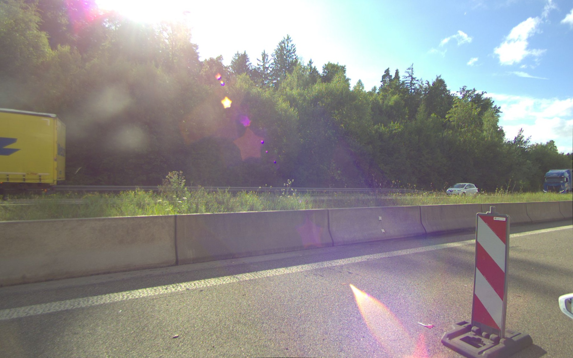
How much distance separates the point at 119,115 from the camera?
75.0ft

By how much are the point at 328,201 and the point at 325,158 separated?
25.8 m

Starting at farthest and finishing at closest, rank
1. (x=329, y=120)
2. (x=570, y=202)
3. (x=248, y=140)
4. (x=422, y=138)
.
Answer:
(x=422, y=138), (x=329, y=120), (x=248, y=140), (x=570, y=202)

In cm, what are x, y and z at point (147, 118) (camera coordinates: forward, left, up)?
(2357, 1132, 486)

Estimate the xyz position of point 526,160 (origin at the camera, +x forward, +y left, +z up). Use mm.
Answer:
(61725, -50035, 4267)

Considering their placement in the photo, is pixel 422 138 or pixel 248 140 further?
pixel 422 138

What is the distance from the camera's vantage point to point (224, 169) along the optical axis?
2829 cm

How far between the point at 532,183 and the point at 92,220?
80.8 metres

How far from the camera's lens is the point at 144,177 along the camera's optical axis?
25.2 meters

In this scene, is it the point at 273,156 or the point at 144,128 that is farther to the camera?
the point at 273,156

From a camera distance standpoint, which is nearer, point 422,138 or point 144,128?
point 144,128

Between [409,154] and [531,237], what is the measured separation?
1469 inches

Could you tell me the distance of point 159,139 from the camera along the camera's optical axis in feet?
93.1

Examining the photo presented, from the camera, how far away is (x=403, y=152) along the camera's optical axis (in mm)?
42507

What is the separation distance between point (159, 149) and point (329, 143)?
17810 mm

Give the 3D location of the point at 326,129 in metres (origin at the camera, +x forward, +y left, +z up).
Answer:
(33.10, -4.22, 5.56)

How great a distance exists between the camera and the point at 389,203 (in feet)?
29.2

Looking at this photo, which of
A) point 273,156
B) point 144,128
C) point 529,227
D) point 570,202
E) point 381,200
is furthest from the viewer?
point 273,156

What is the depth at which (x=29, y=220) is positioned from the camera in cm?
433

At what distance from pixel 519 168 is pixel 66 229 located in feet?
224

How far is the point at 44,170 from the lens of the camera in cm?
1311

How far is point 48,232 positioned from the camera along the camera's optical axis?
443cm

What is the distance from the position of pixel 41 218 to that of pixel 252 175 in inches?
997
